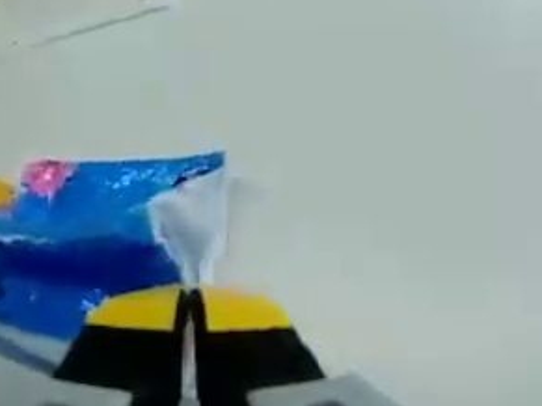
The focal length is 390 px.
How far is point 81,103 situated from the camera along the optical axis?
9.91 inches

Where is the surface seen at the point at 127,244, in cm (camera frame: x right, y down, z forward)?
(-5.1, 1.7, 13.6)

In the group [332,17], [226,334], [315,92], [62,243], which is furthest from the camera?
[332,17]

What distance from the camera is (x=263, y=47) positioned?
22.8 centimetres

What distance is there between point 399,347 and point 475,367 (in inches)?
1.12

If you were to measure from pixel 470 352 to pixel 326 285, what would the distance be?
0.058 metres

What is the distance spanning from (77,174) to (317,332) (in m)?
0.140

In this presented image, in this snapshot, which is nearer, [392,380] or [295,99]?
[392,380]

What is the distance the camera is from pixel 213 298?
108 millimetres

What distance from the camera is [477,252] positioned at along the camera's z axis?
0.128m

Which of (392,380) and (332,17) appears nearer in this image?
(392,380)

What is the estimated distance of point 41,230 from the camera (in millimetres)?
150

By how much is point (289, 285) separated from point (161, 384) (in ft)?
0.246

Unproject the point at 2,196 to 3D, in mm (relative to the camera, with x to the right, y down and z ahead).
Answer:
(-132, 3, 163)

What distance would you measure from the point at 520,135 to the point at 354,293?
99 mm

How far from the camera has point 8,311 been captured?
145 mm

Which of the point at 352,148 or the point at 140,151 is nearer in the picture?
the point at 352,148

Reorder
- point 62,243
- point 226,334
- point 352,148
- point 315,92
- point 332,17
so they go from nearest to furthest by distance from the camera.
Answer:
point 226,334, point 62,243, point 352,148, point 315,92, point 332,17

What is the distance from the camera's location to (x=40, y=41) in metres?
0.355

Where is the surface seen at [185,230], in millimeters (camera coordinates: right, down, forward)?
(-31, 10, 142)

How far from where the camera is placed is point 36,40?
14.43 inches

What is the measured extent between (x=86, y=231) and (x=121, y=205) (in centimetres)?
2.1

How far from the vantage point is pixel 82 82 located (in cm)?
26.8
